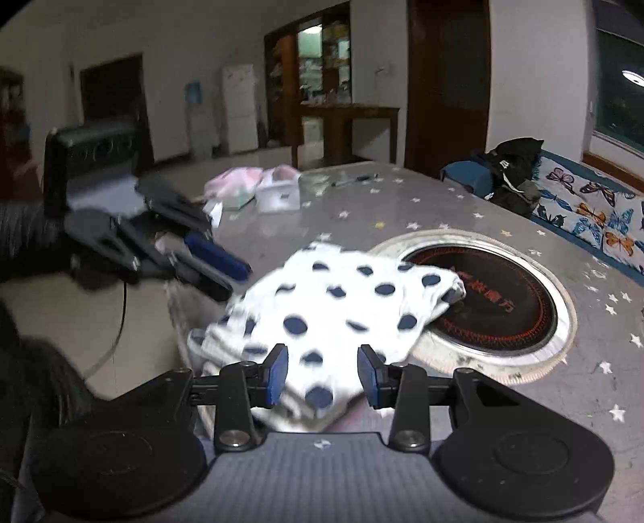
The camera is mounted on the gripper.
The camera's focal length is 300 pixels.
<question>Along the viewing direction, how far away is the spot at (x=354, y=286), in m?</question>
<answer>0.307 meters.</answer>
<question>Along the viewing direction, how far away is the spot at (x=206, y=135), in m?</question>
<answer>4.180 meters.</answer>
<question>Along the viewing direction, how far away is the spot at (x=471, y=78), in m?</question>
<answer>1.843 meters.</answer>
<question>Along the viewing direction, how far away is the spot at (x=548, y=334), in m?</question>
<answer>0.281 meters.</answer>
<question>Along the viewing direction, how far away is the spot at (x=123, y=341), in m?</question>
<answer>1.203 meters.</answer>
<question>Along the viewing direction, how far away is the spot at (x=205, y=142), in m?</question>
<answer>4.227 meters.</answer>
